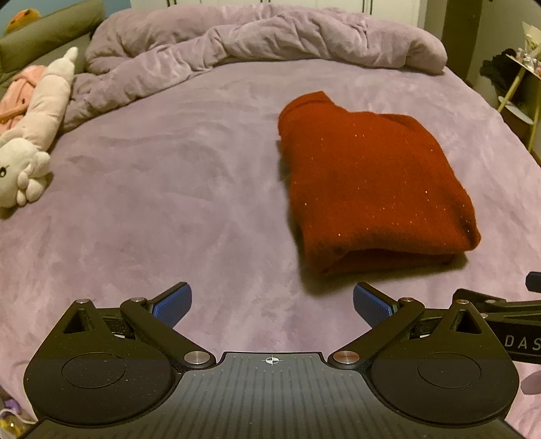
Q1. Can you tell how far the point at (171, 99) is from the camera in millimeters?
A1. 584 millimeters, roughly.

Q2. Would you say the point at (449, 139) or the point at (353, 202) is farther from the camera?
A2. The point at (449, 139) is farther.

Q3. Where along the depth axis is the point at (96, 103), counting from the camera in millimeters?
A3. About 560 millimeters.

